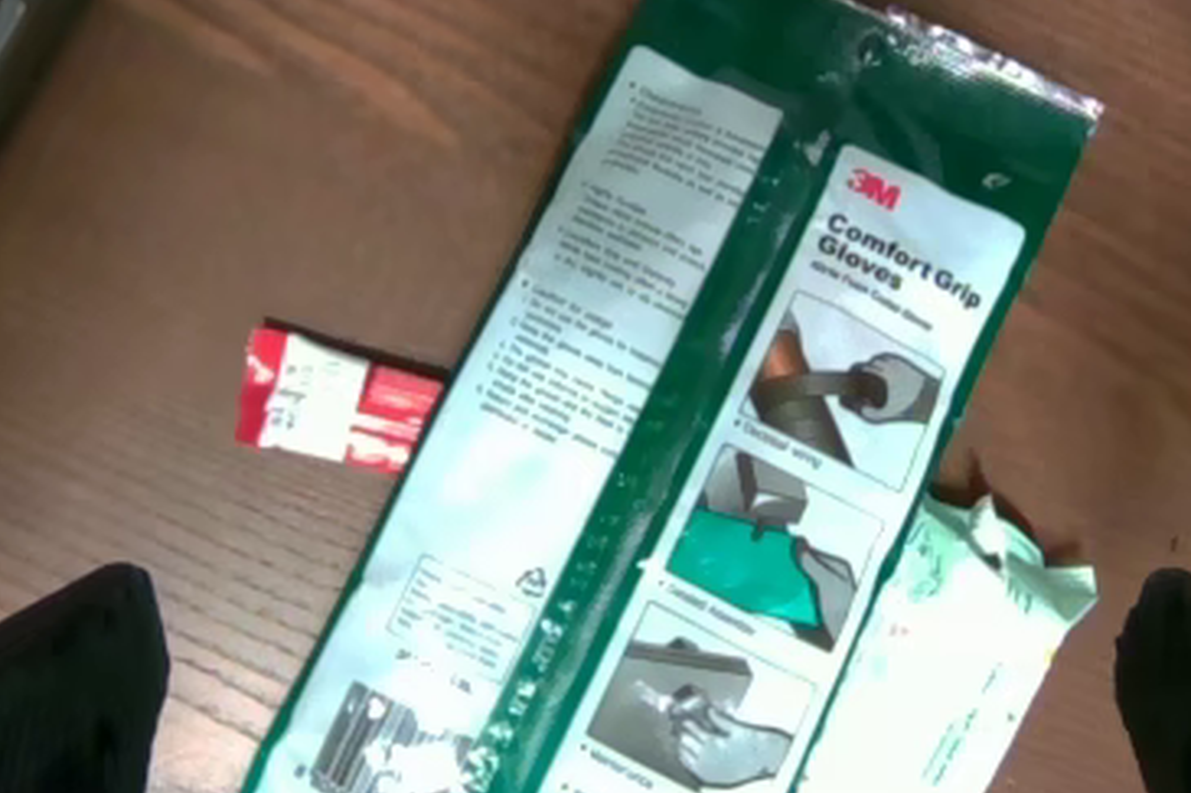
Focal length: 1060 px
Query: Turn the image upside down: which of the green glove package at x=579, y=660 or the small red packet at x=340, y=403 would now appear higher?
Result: the green glove package
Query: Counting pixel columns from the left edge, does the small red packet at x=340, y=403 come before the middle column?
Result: yes
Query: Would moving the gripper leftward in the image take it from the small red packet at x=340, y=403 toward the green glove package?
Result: no
